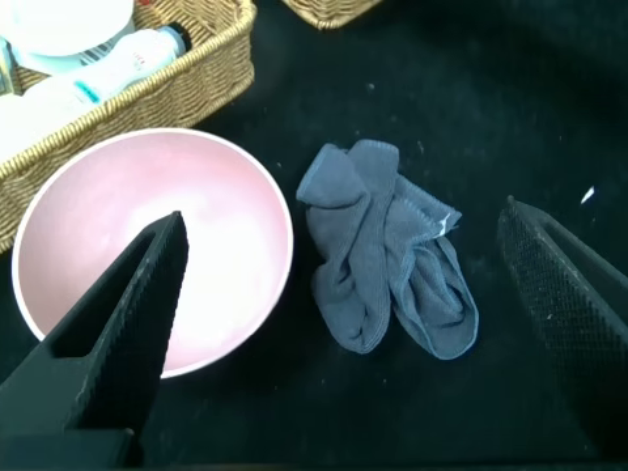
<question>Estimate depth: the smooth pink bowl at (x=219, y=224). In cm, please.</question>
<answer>29.6 centimeters</answer>
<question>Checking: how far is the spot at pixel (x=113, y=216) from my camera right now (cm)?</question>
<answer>27.8 centimeters</answer>
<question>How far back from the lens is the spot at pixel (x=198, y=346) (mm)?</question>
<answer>258 millimeters</answer>
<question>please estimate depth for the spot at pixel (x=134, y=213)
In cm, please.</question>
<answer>28.6 centimeters</answer>
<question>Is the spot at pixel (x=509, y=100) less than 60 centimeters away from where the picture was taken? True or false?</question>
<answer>true</answer>
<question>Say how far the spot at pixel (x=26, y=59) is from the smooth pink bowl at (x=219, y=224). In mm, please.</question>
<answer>201 millimeters</answer>
